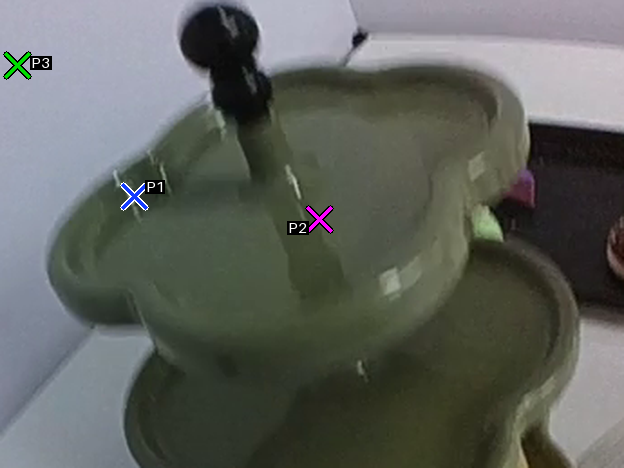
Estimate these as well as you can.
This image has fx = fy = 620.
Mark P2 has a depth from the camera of 21.4 centimetres.
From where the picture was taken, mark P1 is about 28.4 centimetres away.
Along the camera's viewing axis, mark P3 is 51.4 centimetres out.
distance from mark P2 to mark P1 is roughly 11.2 centimetres
